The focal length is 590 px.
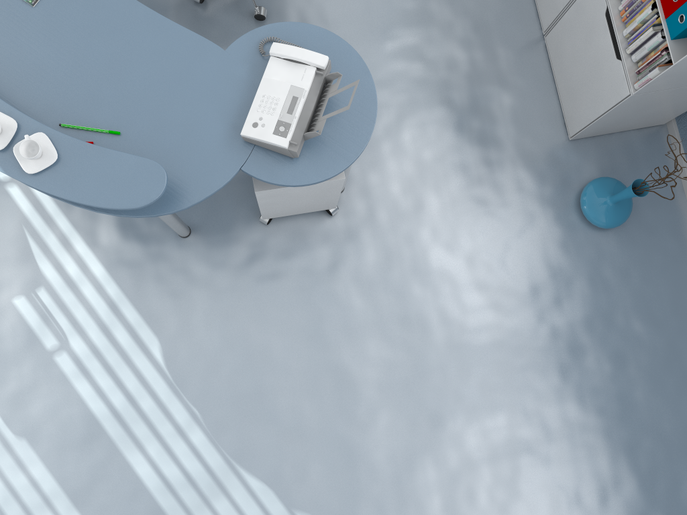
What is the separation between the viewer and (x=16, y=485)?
2.61 metres

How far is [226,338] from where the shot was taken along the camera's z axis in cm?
277

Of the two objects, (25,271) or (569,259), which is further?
(569,259)

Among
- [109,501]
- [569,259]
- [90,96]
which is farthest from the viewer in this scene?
[569,259]

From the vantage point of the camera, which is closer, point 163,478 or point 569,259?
point 163,478

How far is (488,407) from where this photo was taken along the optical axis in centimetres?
282

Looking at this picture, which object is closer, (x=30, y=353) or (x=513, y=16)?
(x=30, y=353)

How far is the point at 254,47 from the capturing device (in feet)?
7.12

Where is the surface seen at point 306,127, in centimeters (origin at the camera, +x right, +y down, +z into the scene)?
(-13, -46, 208)

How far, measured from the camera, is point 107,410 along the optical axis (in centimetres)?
268

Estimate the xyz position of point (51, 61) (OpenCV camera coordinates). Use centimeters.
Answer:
(-103, -69, 210)

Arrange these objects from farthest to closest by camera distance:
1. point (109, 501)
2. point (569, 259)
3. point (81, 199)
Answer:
point (569, 259) > point (109, 501) > point (81, 199)

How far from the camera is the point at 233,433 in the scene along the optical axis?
2714 millimetres

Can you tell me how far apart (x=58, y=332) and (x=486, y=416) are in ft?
6.63

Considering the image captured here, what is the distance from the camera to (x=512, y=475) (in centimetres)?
279

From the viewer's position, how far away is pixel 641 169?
305cm

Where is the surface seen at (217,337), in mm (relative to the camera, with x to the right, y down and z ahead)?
(-588, 373, 2766)

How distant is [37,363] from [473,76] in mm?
2508

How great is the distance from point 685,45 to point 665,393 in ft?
5.36

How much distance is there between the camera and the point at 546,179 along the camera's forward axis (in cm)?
300

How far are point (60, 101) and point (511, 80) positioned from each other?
2.12 metres

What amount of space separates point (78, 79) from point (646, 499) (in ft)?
10.0

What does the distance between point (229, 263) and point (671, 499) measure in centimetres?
238
